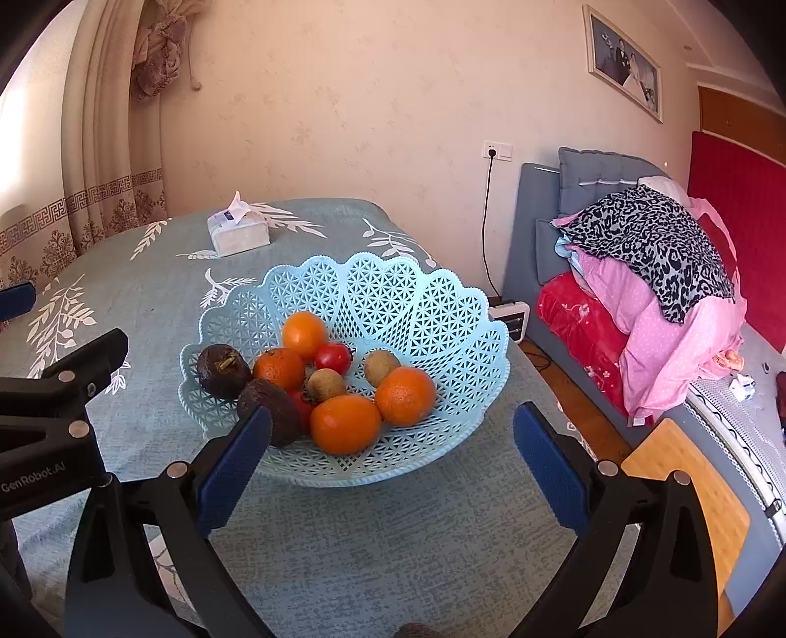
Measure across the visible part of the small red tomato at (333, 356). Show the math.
Physical size ≈ 2.6 cm
Opposite edges: (316, 353), (351, 361)
Size in the image = √((351 - 316)² + (361 - 353)²) = 36 px
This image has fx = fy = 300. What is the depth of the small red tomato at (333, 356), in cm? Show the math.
Depth = focal length × physical size / size in the image = 300 × 2.6 / 36 = 21.7 cm
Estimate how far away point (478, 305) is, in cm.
21.5
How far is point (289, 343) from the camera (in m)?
0.222
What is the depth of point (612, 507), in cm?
4.6
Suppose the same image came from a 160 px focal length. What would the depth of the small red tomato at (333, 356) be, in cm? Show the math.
Depth = focal length × physical size / size in the image = 160 × 2.6 / 36 = 11.6 cm
